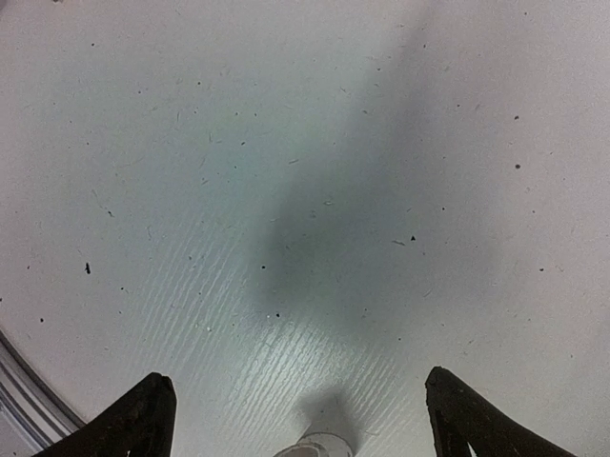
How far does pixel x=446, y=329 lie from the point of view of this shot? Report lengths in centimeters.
About 16.6 centimeters
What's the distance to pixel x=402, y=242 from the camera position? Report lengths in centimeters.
About 17.0 centimeters
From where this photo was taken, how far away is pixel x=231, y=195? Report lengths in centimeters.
About 18.4 centimeters
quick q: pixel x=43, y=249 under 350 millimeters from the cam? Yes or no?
Yes
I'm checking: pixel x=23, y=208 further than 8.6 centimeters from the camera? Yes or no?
Yes
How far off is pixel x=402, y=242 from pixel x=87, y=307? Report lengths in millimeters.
About 219 millimeters
